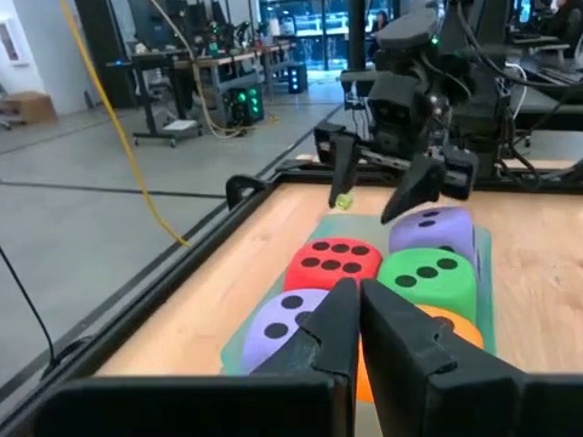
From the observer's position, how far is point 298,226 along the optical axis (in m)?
0.603

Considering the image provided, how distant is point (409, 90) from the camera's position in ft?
1.242

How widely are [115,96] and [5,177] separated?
1929 millimetres

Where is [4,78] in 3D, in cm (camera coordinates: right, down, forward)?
(-393.2, -192.6, 567.3)

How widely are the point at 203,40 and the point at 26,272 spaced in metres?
3.043

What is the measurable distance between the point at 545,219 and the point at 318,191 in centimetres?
37.0

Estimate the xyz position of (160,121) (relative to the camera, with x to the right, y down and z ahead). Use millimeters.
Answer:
(-1512, -1125, 4707)

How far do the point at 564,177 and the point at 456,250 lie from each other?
1.346ft

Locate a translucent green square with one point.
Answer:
[335, 231]

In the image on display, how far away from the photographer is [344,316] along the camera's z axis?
0.262 ft

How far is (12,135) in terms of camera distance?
17.674ft

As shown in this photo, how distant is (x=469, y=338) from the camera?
0.249 metres

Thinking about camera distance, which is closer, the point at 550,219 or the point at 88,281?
the point at 550,219

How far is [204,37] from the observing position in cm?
428.3

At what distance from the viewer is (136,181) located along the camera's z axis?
3413 millimetres

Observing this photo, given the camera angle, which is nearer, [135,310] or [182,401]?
[182,401]

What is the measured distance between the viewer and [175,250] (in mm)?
2276

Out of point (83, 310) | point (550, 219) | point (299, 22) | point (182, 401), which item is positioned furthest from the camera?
point (299, 22)
